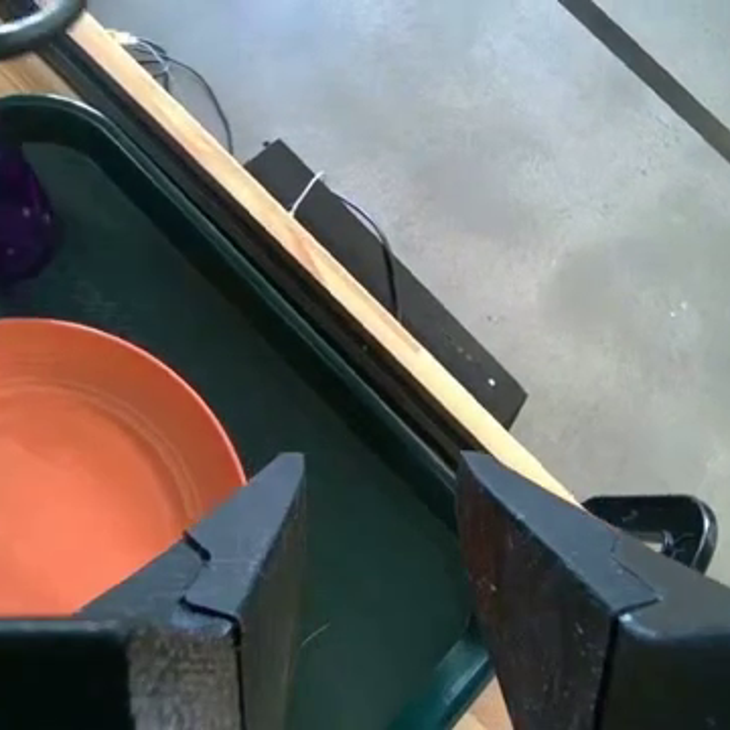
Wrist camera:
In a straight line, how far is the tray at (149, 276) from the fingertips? 32.7 cm.
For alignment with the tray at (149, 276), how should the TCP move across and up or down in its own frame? 12.0 cm left; 3.4 cm down.
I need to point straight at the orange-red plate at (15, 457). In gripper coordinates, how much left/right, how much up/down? 18.5 cm left; 12.0 cm down.
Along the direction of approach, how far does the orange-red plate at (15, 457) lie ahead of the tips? 22.8 cm.
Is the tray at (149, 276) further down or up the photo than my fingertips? Up.
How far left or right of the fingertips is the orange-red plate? 18.5 cm left.
